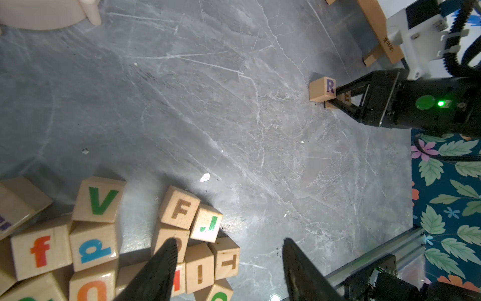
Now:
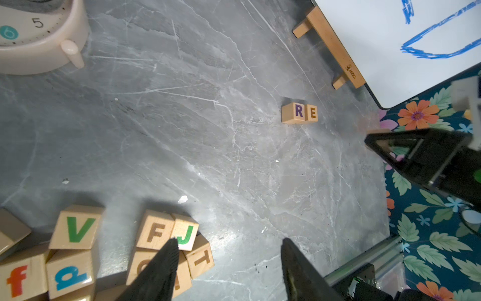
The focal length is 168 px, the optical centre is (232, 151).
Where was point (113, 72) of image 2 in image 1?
[132, 32]
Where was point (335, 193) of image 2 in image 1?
[360, 180]
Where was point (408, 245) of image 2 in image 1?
[431, 238]
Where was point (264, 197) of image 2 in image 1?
[288, 179]
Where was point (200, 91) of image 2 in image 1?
[224, 60]
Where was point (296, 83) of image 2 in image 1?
[326, 56]
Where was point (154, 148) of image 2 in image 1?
[176, 120]
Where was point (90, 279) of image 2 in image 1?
[114, 254]
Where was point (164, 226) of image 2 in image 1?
[189, 204]
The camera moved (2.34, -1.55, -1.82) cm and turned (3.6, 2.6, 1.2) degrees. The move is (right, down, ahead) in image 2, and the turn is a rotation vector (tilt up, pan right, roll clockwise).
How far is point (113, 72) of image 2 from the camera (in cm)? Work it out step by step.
In image 1: (132, 32)
Lens distortion: small, but non-square pixels can throw off triangulation
Depth ≈ 19.2 cm
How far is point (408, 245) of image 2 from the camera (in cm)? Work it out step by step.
In image 1: (431, 238)
Lens distortion: small, but non-square pixels can throw off triangulation
Depth ≈ 55.1 cm
